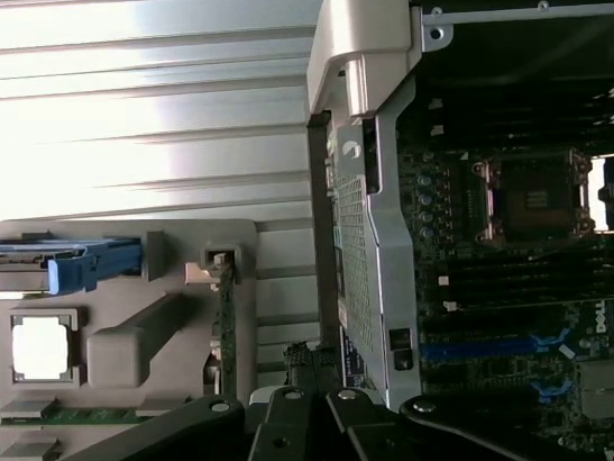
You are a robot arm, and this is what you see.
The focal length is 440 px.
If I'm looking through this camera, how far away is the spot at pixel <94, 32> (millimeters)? The camera is 358 millimeters from the spot at pixel <94, 32>.
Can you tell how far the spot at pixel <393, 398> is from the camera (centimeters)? Roughly 20.7 centimeters from the viewpoint.
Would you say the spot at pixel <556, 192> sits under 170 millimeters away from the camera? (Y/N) N.
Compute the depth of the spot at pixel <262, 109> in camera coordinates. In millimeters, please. About 366 millimeters from the camera.
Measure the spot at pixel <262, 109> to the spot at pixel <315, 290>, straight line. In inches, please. Roughly 6.2 inches.
